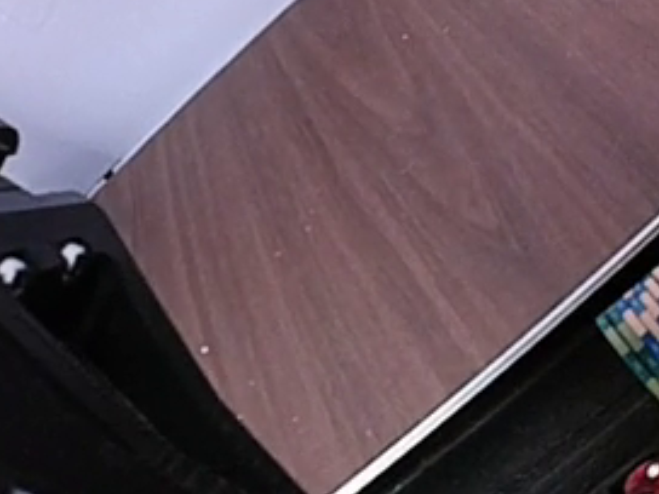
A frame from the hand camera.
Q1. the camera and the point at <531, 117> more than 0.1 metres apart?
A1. Yes

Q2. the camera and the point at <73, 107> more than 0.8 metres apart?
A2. No

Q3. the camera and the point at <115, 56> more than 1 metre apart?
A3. No

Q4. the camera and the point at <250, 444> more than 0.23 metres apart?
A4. No

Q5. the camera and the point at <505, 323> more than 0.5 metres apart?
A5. No

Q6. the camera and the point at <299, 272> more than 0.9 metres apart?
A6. No

